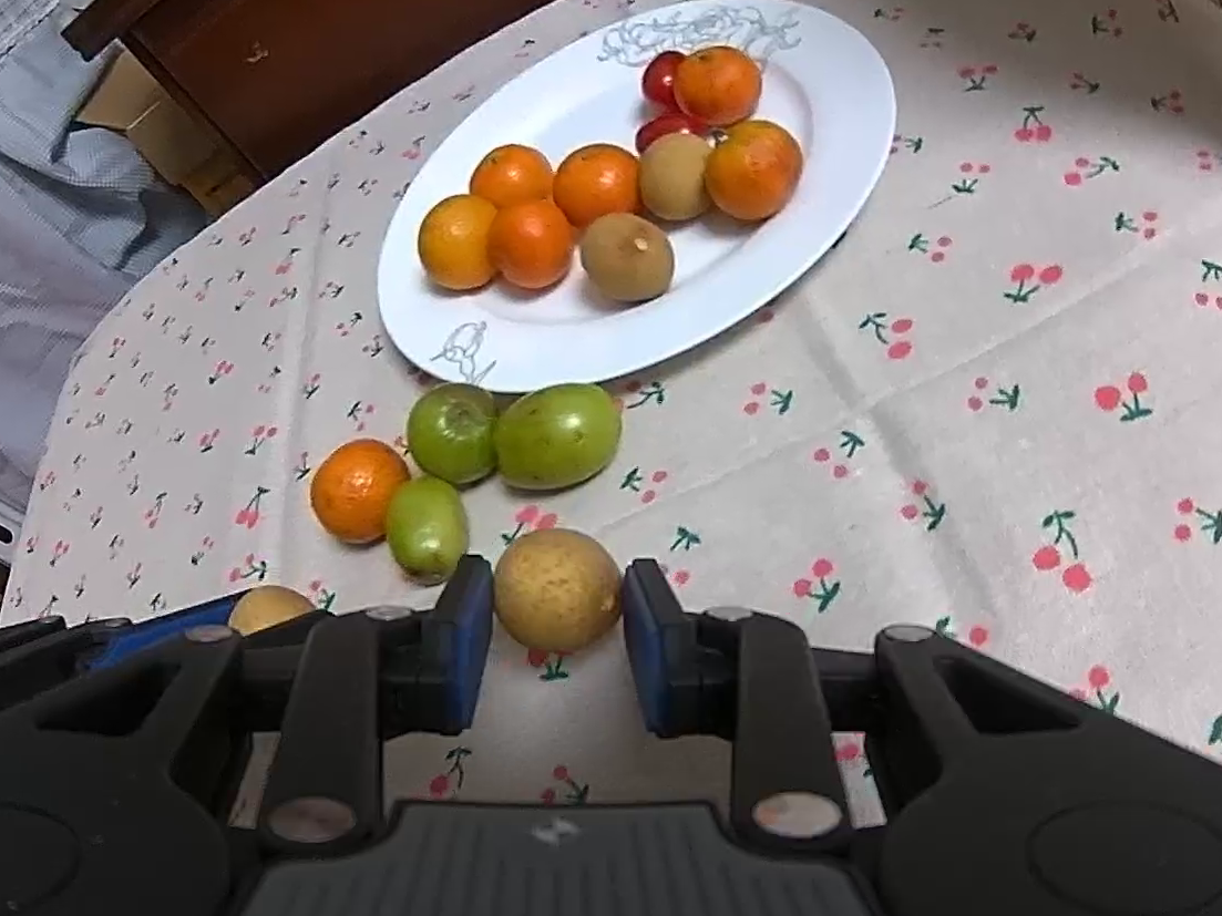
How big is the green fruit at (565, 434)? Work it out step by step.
True size ≈ 3.5 cm
Edge pixels: (497, 453), (622, 419)
Apparent size = √((622 − 497)² + (453 − 419)²) = 130 px
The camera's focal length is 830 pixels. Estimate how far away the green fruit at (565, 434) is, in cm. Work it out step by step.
Distance from the camera = focal length × true size ÷ apparent size = 830 × 3.5 ÷ 130 = 22.3 cm
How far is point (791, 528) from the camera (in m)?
0.186
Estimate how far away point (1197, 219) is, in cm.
16.7
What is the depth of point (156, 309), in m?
0.468
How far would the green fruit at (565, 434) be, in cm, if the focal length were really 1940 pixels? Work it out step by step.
Distance from the camera = focal length × true size ÷ apparent size = 1940 × 3.5 ÷ 130 = 52.2 cm
